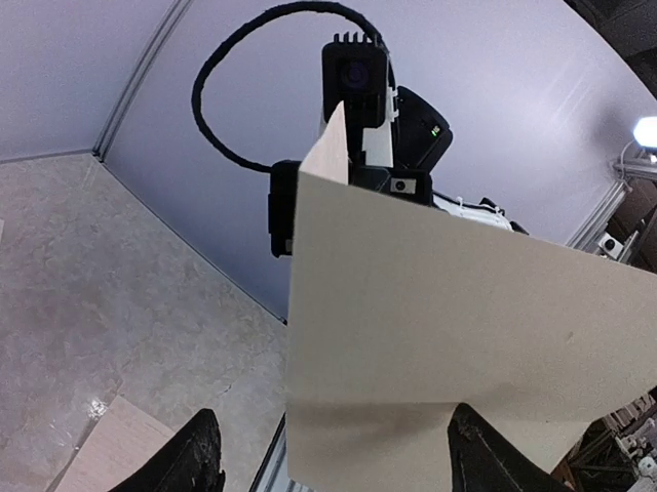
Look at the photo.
Input: Is the paper located at 425,310 right of the gripper or left of it? Tell me briefly.
Output: The paper located at 425,310? right.
Input: According to the camera on the gripper, do we move up or down to point at the paper located at 425,310? Tell me briefly.
Output: Up, in the camera frame.
